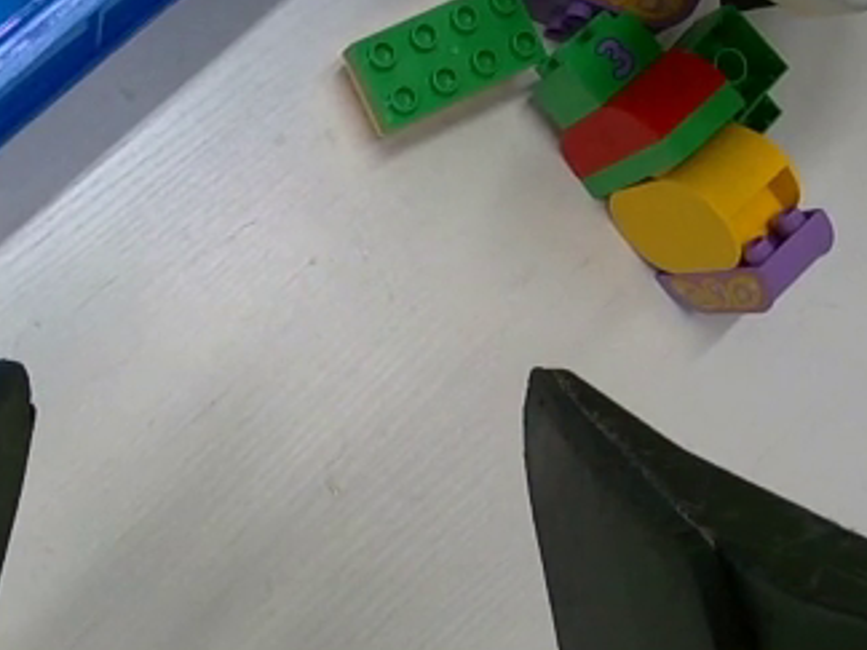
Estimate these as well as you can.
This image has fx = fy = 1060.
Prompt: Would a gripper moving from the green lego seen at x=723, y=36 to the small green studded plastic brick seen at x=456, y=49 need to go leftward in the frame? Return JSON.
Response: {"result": "yes"}

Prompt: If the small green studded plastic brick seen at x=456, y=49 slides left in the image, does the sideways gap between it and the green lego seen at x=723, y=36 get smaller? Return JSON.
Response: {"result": "no"}

